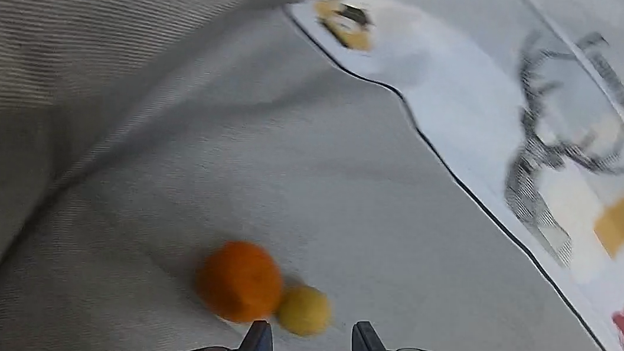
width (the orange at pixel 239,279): 3.8 cm.
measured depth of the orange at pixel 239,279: 20.0 cm.
